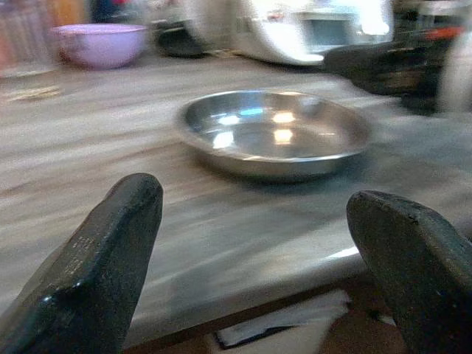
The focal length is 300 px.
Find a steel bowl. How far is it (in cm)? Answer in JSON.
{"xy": [287, 136], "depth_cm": 26.2}
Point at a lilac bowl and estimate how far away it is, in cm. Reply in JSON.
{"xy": [96, 46], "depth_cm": 47.4}
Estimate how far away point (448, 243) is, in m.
0.06
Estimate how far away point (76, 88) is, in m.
0.40
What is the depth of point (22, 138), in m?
0.26
